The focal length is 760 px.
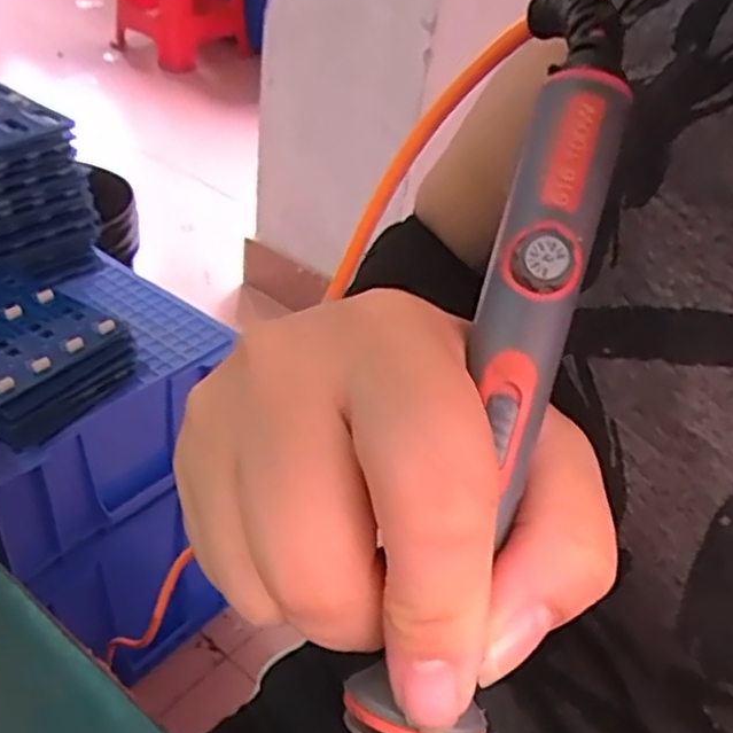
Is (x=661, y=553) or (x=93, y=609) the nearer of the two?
(x=661, y=553)

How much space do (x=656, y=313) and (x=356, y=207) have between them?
63.16 inches

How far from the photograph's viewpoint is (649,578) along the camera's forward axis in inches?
6.18

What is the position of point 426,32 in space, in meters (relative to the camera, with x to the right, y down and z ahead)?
(0.097, -0.576, 1.430)

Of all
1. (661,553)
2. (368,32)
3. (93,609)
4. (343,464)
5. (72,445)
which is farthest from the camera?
(368,32)

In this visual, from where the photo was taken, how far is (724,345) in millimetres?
159

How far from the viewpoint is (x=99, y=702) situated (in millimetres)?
200

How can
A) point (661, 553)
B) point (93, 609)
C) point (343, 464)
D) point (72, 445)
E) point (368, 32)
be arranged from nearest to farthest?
point (343, 464) → point (661, 553) → point (72, 445) → point (93, 609) → point (368, 32)

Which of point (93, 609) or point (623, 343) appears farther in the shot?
point (93, 609)

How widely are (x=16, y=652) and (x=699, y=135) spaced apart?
8.74 inches

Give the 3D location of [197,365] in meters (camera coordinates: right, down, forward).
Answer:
(-0.196, 0.001, 0.867)

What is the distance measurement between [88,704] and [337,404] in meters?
0.13

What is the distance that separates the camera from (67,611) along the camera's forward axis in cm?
84.8

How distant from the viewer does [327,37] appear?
1449mm

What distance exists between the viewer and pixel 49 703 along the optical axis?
0.646 ft

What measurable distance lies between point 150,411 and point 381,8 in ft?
2.95

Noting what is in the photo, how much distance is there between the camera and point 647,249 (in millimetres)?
174

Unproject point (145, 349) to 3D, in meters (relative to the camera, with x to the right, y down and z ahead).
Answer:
(-0.257, -0.018, 0.862)

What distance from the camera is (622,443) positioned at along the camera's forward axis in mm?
166

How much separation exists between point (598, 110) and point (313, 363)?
70 mm

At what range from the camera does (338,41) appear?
1449mm

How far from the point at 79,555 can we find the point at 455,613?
31.05 inches

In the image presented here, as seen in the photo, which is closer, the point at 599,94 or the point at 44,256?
the point at 599,94
